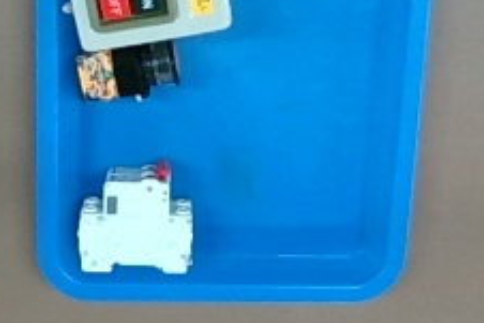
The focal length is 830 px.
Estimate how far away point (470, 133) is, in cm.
62.0
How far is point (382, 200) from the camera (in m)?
0.607
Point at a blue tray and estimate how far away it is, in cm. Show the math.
Location: (290, 127)
Edge pixels: (36, 52), (423, 75)
Size in pixels = sqrt((423 - 36)^2 + (75 - 52)^2) = 388 px
Actual size ≈ 26.4 cm
Distance from the camera = focal length * actual size / size in pixels = 830 * 26.4 / 388 = 56.5 cm
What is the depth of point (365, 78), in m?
0.603
